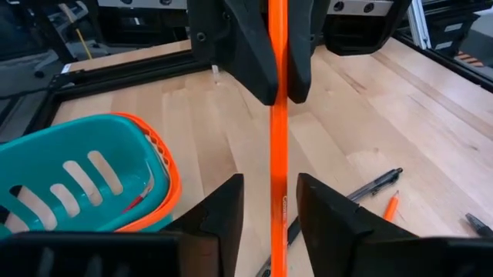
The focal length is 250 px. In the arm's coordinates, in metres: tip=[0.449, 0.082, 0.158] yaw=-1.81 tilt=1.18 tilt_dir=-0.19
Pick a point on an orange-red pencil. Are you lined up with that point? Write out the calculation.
Orange-red pencil: at (277, 146)
Spot straight below the gripper: (271, 184)
Offset right in the image ≈ 0.004 m
Offset up in the image ≈ 0.009 m
Image right, in the arm's axes = (cos(yaw), sin(yaw)) = (cos(-1.81), sin(-1.81)) = (-0.237, -0.972)
Image up, in the arm's axes = (-sin(yaw), cos(yaw)) = (0.972, -0.237)
Move = offset right × image right + offset up × image up = 0.004 × (-0.237, -0.972) + 0.009 × (0.972, -0.237) = (0.008, -0.006) m
Target = tip + move = (0.449, 0.082) + (0.008, -0.006) = (0.457, 0.076) m
Length of the move = √(0.008² + (-0.006)²) = 0.010 m
Lined up (within 0.02 m)? 0.010 < 0.02, so yes
